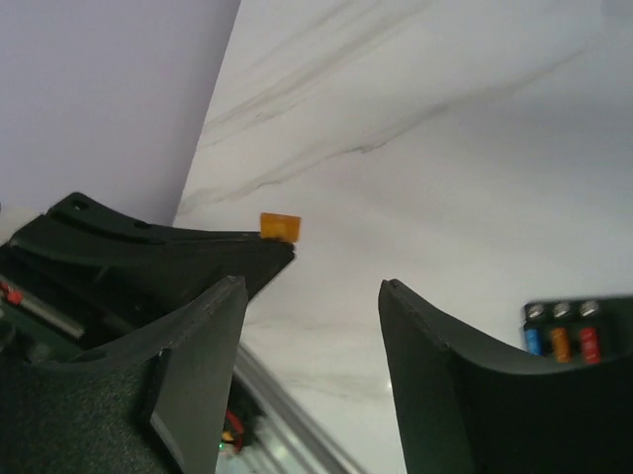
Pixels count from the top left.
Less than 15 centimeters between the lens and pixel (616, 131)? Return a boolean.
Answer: false
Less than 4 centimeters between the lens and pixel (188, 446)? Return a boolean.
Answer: false
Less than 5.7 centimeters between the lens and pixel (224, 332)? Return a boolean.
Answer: false
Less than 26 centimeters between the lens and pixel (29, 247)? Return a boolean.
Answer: true
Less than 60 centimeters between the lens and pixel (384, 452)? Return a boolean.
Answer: true
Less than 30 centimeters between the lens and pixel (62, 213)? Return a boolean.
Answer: true
